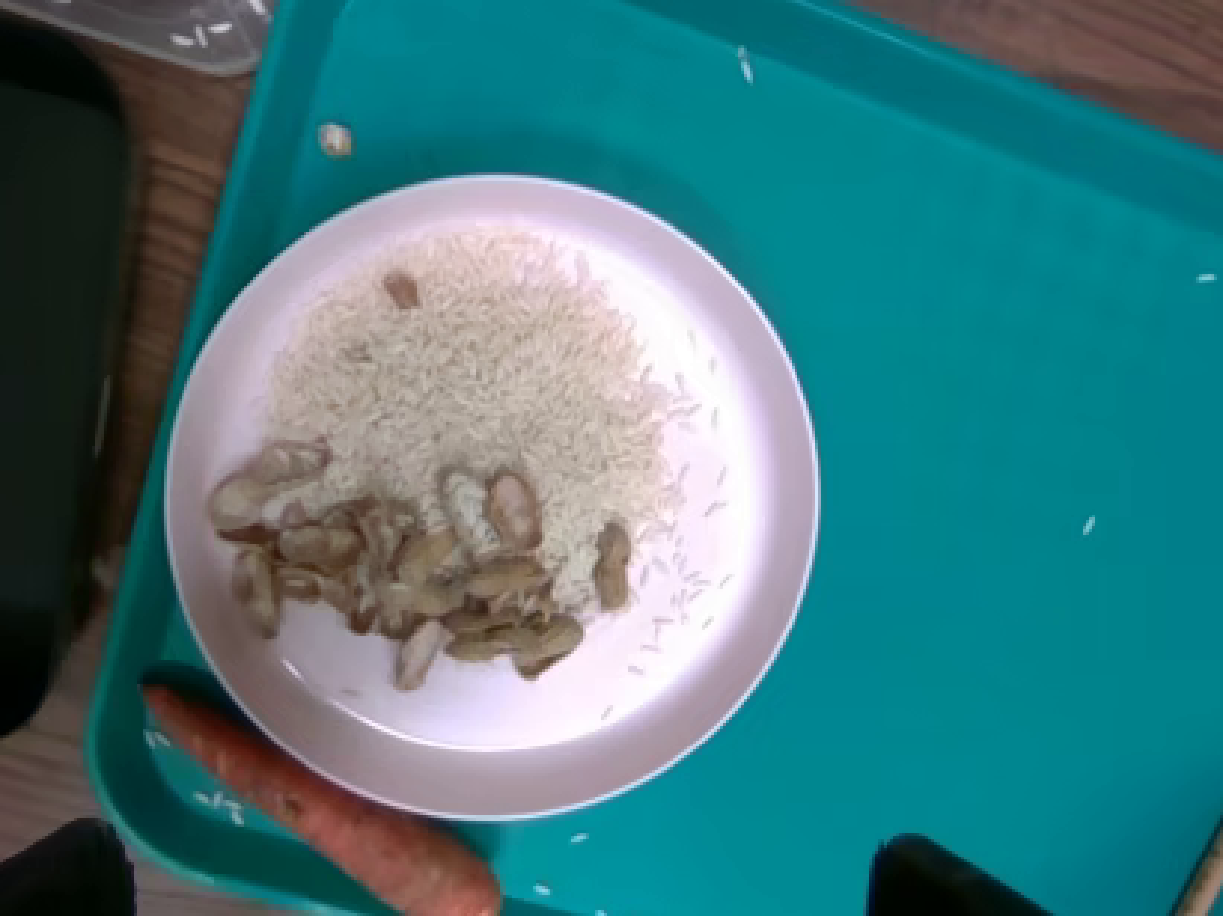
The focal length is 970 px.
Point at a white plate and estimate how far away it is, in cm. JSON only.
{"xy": [489, 747], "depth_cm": 30.8}
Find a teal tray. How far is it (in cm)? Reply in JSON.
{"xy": [1117, 340], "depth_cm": 29.8}
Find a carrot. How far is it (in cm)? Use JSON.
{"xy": [397, 855], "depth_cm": 29.2}
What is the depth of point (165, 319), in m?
0.279
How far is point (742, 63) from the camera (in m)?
0.275
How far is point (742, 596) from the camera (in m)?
0.297
